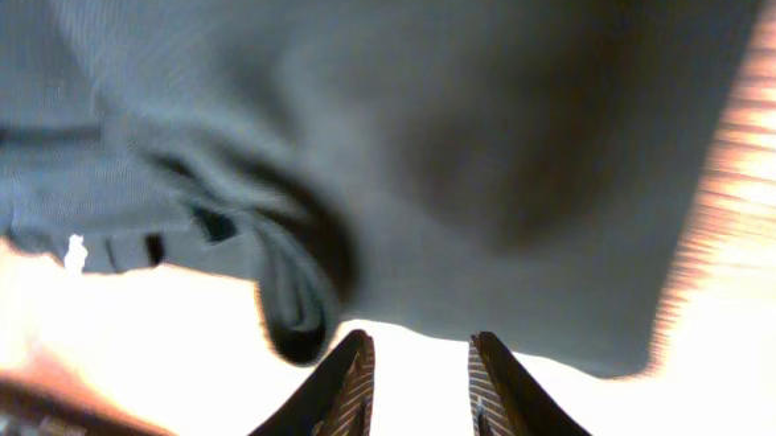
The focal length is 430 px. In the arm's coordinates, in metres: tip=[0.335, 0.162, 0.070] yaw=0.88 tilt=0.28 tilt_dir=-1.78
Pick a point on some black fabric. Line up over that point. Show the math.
Black fabric: pixel (432, 119)
Going straight down, the gripper lands at: (468, 195)
Gap right in the picture: about -0.012 m
Gap up in the picture: about 0.027 m
Picture right, in the arm's axes = (cos(yaw), sin(yaw)) = (cos(0.88), sin(0.88)) = (0.637, 0.771)
Picture up, in the arm's axes = (-sin(yaw), cos(yaw)) = (-0.771, 0.637)
Move = gap right * picture right + gap up * picture up = -0.012 * (0.637, 0.771) + 0.027 * (-0.771, 0.637) = (-0.028, 0.008) m
Target = tip + move = (0.335, 0.162) + (-0.028, 0.008) = (0.307, 0.170) m
Distance to move = sqrt((-0.028)^2 + 0.008^2) = 0.029 m
Lined up before moving (within 0.02 m)? 0.029 >= 0.02, so no
